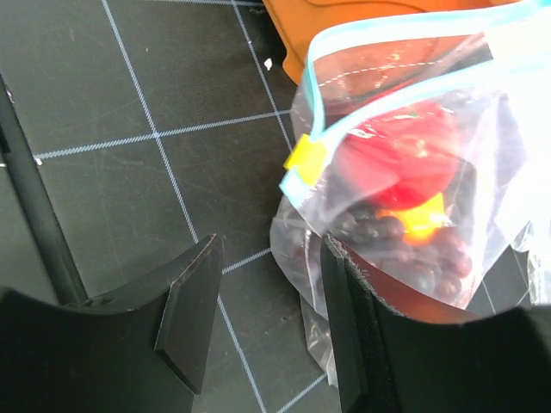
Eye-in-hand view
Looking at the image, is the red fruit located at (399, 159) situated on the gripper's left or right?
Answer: right
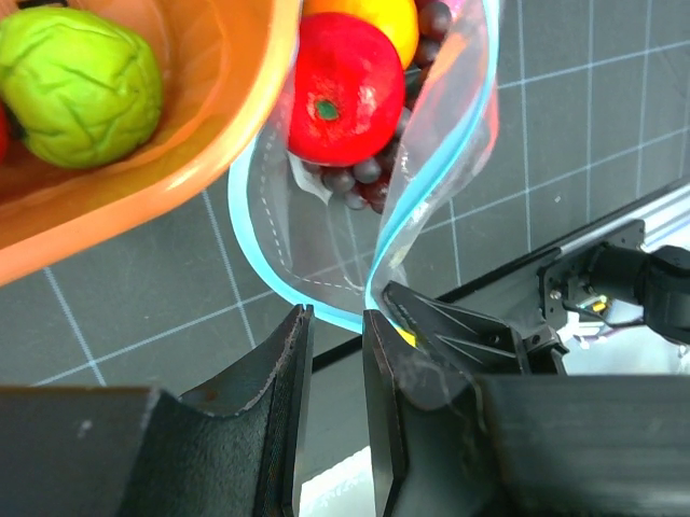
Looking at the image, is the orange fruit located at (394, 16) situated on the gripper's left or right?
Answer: right
